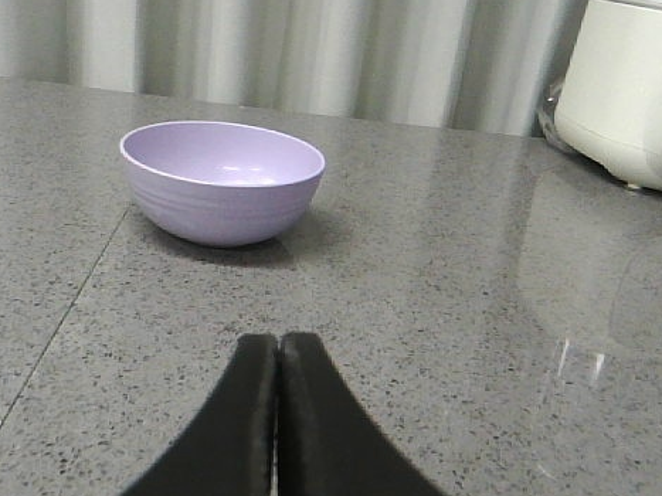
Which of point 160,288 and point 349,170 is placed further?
point 349,170

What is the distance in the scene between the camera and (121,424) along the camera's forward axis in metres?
0.290

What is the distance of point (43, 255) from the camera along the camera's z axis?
1.344ft

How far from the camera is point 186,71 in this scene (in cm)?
82.6

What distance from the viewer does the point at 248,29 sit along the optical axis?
79.4cm

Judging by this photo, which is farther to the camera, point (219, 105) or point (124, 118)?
point (219, 105)

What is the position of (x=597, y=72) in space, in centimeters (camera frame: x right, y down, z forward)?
(26.0, -17.2, 70.7)

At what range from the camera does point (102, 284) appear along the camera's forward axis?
390mm

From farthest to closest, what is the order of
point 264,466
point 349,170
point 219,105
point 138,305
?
point 219,105
point 349,170
point 138,305
point 264,466

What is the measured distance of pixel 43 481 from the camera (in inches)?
10.11

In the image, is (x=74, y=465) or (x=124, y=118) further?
(x=124, y=118)

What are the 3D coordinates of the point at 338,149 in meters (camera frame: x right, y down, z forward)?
(0.007, -0.098, 0.700)

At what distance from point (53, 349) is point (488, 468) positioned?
0.201 metres

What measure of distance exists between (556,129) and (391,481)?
0.782 meters

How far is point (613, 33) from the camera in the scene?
68.3 centimetres

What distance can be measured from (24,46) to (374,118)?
0.423 m

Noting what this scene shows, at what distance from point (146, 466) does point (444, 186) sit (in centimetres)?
42.6

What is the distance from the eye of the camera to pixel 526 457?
31.2cm

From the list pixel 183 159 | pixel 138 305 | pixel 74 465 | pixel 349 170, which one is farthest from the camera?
pixel 349 170

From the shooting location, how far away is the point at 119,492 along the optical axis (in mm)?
258

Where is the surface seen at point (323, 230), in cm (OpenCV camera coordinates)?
(-0.5, -1.3, 50.5)

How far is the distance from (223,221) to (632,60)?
17.58 inches

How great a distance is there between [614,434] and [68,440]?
239 millimetres
